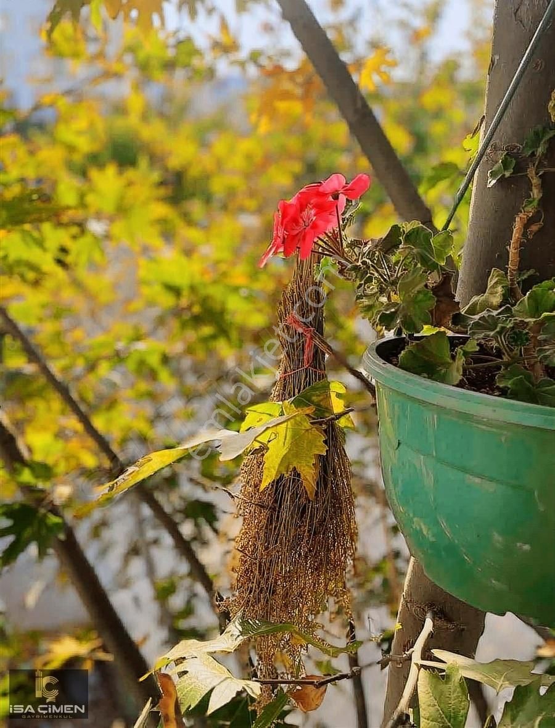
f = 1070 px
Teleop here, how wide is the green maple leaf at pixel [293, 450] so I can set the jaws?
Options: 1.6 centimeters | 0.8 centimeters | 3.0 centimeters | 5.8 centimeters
5.8 centimeters
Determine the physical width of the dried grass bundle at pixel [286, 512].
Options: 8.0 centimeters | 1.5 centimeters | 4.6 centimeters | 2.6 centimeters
8.0 centimeters
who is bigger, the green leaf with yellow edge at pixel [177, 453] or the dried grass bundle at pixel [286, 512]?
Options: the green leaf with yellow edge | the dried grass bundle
the dried grass bundle
